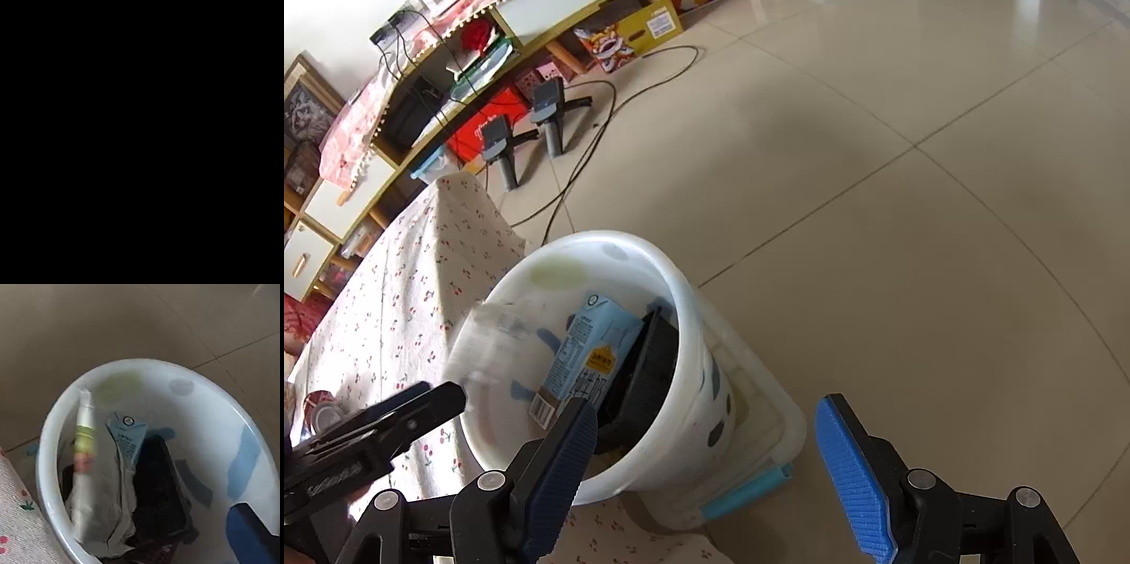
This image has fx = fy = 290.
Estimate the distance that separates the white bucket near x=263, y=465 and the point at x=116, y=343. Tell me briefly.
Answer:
The straight-line distance between the white bucket near x=263, y=465 and the point at x=116, y=343 is 51.0 cm.
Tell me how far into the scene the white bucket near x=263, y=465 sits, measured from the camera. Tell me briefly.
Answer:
The distance between the lens and the white bucket near x=263, y=465 is 23.6 cm.
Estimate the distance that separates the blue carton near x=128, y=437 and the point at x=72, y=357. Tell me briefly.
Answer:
Between the blue carton near x=128, y=437 and the point at x=72, y=357, the distance is 41.4 cm.
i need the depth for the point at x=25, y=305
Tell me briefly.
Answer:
From the lens, the point at x=25, y=305 is about 62.8 cm away.
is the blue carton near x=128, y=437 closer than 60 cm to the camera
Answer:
yes
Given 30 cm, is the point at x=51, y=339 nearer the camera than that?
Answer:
no
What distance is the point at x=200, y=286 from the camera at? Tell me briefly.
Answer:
The point at x=200, y=286 has a depth from the camera of 94.9 cm.
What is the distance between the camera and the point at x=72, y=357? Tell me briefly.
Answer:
In this image, the depth of the point at x=72, y=357 is roughly 60.1 cm.
